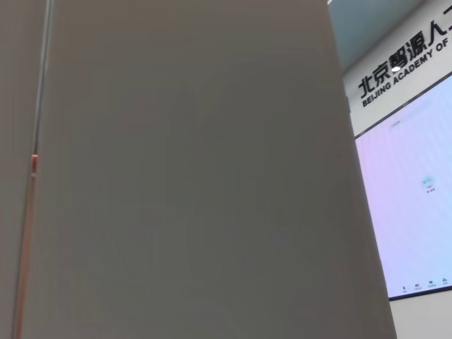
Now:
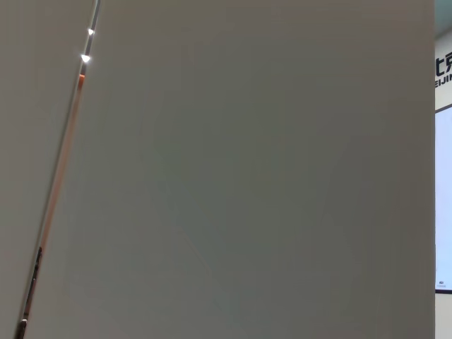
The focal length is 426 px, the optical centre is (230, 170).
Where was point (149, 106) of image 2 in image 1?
[100, 190]
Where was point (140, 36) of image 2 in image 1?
[81, 130]
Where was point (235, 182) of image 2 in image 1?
[191, 242]
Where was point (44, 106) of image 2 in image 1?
[2, 212]
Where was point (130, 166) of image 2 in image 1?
[91, 249]
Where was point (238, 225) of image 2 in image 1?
[201, 281]
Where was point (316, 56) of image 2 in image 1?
[242, 115]
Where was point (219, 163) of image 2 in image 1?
[173, 228]
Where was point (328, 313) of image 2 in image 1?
out of view
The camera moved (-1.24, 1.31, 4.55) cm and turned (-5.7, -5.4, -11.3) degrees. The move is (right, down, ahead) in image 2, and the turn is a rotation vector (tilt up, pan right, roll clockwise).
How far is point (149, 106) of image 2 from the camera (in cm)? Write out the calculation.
Same point in image 1: (100, 190)
Lens distortion: small
With the camera's turn undone = (100, 190) rotated by (5.7, 5.4, 11.3) degrees = (145, 126)
Parallax in y = 126 - 106 = 20 px
Pixels from centre = 126 - 170 = -44 px
Depth = (focal length * move down - pixels from centre * move ahead) / parallax = (426 * 1.31 - (-44) * 4.55) / 20 = (558.06 - (-200.2)) / 20 = 758.26 / 20 = 37.9 cm
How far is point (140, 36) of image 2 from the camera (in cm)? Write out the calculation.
Same point in image 1: (81, 130)
Lens distortion: small
With the camera's turn undone = (81, 130) rotated by (5.7, 5.4, 11.3) degrees = (137, 64)
Parallax in y = 64 - 36 = 28 px
Pixels from centre = 64 - 170 = -106 px
Depth = (focal length * move down - pixels from centre * move ahead) / parallax = (426 * 1.31 - (-106) * 4.55) / 28 = (558.06 - (-482.3)) / 28 = 1040.36 / 28 = 37.2 cm
